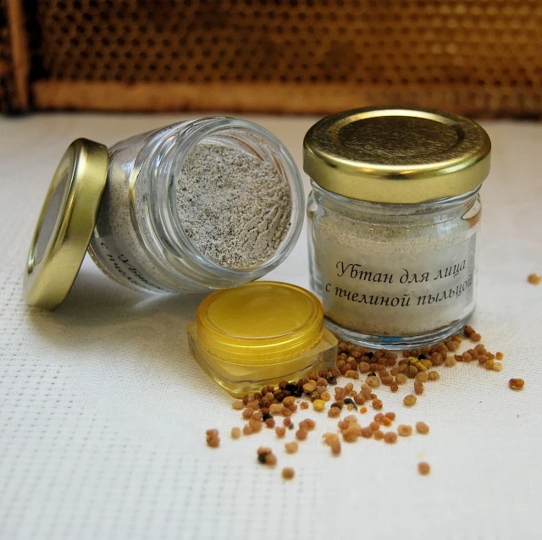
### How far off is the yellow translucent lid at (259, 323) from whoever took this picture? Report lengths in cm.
28.8 cm

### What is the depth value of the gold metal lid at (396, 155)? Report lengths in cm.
27.6 cm

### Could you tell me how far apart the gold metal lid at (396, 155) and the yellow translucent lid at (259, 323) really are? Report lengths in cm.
5.2 cm

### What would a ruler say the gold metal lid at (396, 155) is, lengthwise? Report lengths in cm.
4.3 cm

